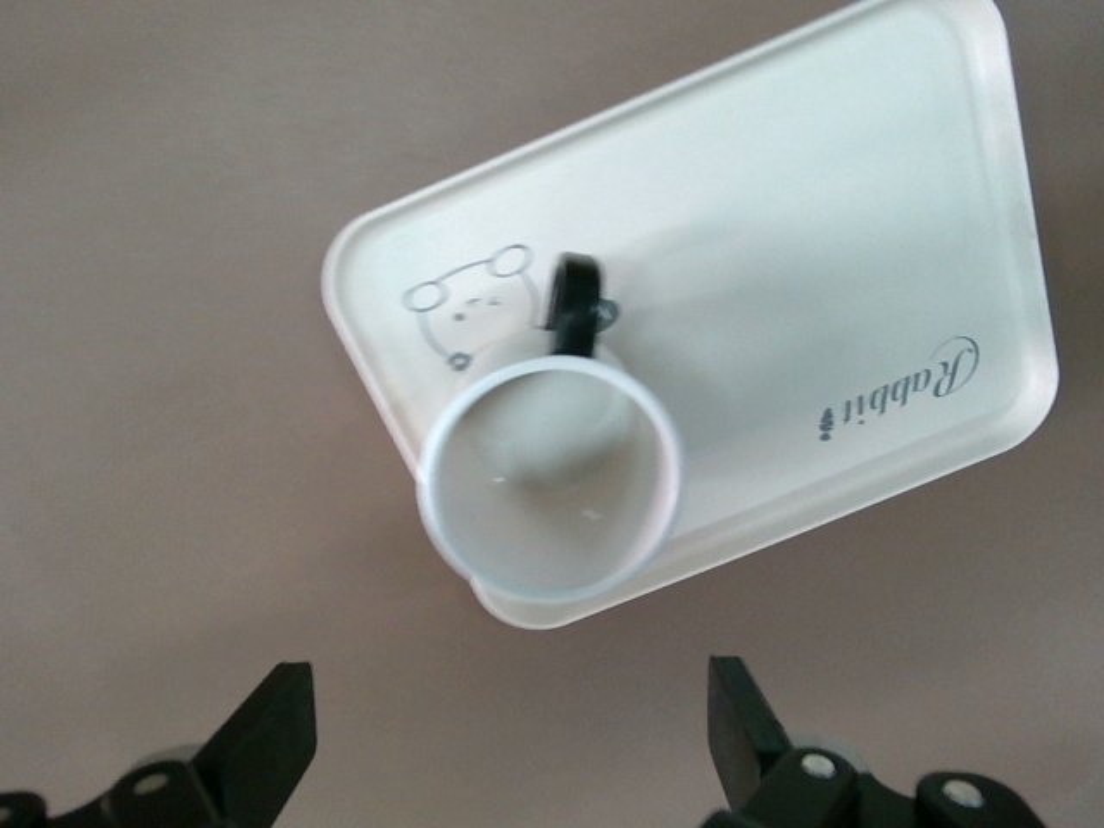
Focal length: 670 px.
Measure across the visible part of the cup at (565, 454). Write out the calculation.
True size: about 9.6 cm
Edge pixels: (462, 576), (632, 378)
Size in the image = sqrt((632 - 462)^2 + (576 - 378)^2) = 261 px
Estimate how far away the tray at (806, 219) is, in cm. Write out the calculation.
True size: about 22.2 cm
Edge pixels: (636, 100), (818, 523)
Size in the image = sqrt((818 - 636)^2 + (523 - 100)^2) = 460 px
Depth = focal length * true size / size in the image = 670 * 22.2 / 460 = 32.3 cm
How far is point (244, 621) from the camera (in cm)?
34.3
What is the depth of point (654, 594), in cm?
35.5
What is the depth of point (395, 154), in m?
0.282
